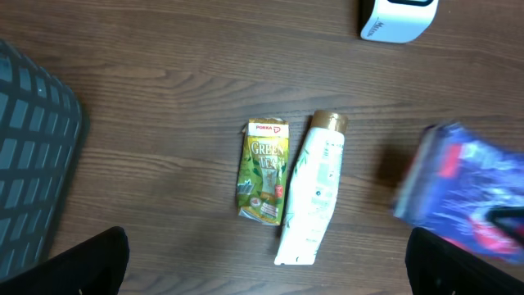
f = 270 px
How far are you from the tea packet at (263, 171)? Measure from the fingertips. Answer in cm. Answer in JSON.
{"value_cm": 24.4}
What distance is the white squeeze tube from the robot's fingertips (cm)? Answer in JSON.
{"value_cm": 26.4}
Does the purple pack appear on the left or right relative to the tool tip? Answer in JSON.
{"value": "right"}
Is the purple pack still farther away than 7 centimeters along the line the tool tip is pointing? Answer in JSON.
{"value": true}
